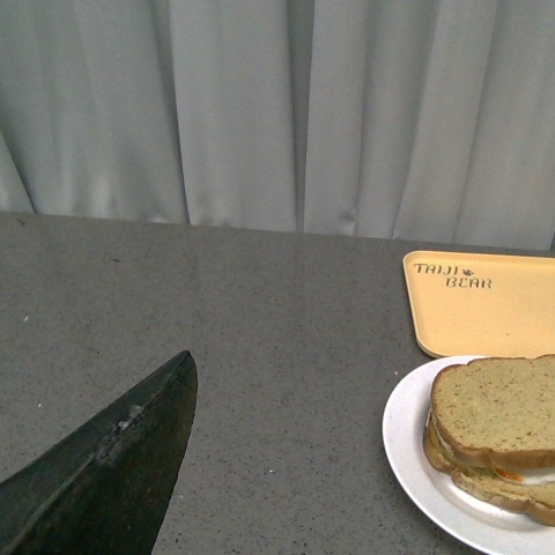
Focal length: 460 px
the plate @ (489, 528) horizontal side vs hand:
Right.
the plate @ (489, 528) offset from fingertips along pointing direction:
4.7 inches.
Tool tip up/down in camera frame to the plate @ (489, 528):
Down.
